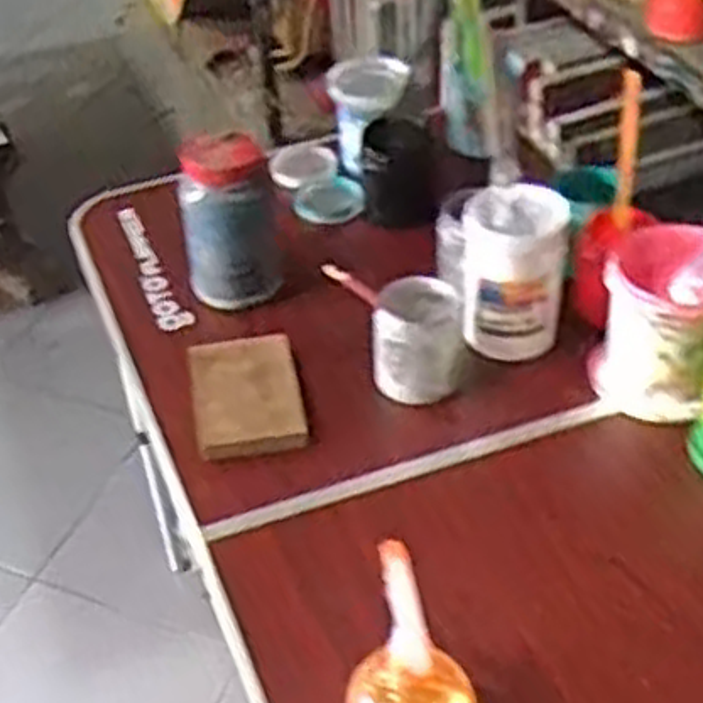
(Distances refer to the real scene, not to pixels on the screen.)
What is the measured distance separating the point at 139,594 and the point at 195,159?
0.855 metres

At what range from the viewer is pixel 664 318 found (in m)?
1.019

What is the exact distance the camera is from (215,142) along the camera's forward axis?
1.150 metres

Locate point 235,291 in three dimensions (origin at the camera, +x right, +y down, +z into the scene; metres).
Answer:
(-0.127, -0.065, 1.236)

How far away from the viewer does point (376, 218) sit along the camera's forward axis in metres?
1.358

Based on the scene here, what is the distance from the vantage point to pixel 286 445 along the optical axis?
1066 millimetres

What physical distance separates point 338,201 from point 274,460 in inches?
16.36

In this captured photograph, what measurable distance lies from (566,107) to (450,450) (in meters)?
0.724

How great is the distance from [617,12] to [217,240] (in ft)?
2.347

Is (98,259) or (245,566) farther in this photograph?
(98,259)

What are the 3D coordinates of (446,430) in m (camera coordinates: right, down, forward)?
(0.092, 0.076, 1.088)

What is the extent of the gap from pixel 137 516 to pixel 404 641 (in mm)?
1160

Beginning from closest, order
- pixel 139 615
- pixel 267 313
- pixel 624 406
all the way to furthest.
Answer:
pixel 624 406 < pixel 267 313 < pixel 139 615

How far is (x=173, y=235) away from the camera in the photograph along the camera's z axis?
1264 millimetres

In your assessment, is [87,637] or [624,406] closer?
[624,406]

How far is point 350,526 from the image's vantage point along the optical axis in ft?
3.257

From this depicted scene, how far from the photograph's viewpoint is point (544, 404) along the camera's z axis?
1.102 m

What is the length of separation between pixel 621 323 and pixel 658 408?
0.087m

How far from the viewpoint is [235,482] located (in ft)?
3.429

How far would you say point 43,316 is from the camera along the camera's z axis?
216.5 centimetres

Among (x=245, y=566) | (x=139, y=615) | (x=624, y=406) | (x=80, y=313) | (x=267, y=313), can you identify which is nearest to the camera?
(x=245, y=566)

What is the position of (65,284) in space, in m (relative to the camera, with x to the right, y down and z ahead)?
(-0.639, -0.149, 2.491)

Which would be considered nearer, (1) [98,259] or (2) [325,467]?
(2) [325,467]
